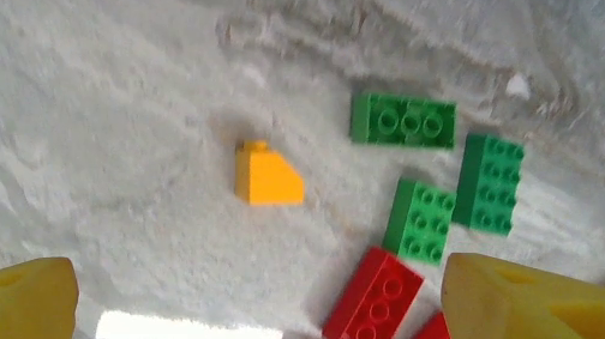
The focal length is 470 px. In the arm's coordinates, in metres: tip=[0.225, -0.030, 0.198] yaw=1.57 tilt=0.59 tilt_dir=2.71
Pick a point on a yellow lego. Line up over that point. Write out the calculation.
Yellow lego: at (264, 179)
Going straight down, the gripper lands at: (170, 192)
Error right in the picture ≈ 0.049 m
Error up in the picture ≈ 0.009 m
Picture right, in the arm's axes = (cos(yaw), sin(yaw)) = (cos(1.57), sin(1.57)) = (0.001, 1.000)
Picture up, in the arm's axes = (-sin(yaw), cos(yaw)) = (-1.000, 0.001)
Move = error right × picture right + error up × picture up = 0.049 × (0.001, 1.000) + 0.009 × (-1.000, 0.001) = (-0.009, 0.049) m
New position = tip + move = (0.225, -0.030) + (-0.009, 0.049) = (0.216, 0.019) m
Length of the move = √((-0.009)² + 0.049²) = 0.050 m
Already lined up (within 0.02 m)? 0.050 ≥ 0.02, so no
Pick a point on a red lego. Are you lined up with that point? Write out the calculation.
Red lego: at (363, 322)
Going straight down, the gripper lands at: (170, 192)
Error right in the picture ≈ 0.113 m
Error up in the picture ≈ -0.078 m
Picture right, in the arm's axes = (cos(yaw), sin(yaw)) = (cos(1.57), sin(1.57)) = (0.001, 1.000)
Picture up, in the arm's axes = (-sin(yaw), cos(yaw)) = (-1.000, 0.001)
Move = error right × picture right + error up × picture up = 0.113 × (0.001, 1.000) + (-0.078) × (-1.000, 0.001) = (0.078, 0.113) m
New position = tip + move = (0.225, -0.030) + (0.078, 0.113) = (0.303, 0.083) m
Length of the move = √(0.078² + 0.113²) = 0.137 m
Lined up (within 0.02 m)? 0.137 ≥ 0.02, so no
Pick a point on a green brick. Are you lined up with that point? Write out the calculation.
Green brick: at (419, 218)
Going straight down, the gripper lands at: (170, 192)
Error right in the picture ≈ 0.152 m
Error up in the picture ≈ -0.019 m
Picture right, in the arm's axes = (cos(yaw), sin(yaw)) = (cos(1.57), sin(1.57)) = (0.001, 1.000)
Picture up, in the arm's axes = (-sin(yaw), cos(yaw)) = (-1.000, 0.001)
Move = error right × picture right + error up × picture up = 0.152 × (0.001, 1.000) + (-0.019) × (-1.000, 0.001) = (0.019, 0.152) m
New position = tip + move = (0.225, -0.030) + (0.019, 0.152) = (0.244, 0.122) m
Length of the move = √(0.019² + 0.152²) = 0.153 m
Lined up (within 0.02 m)? 0.153 ≥ 0.02, so no
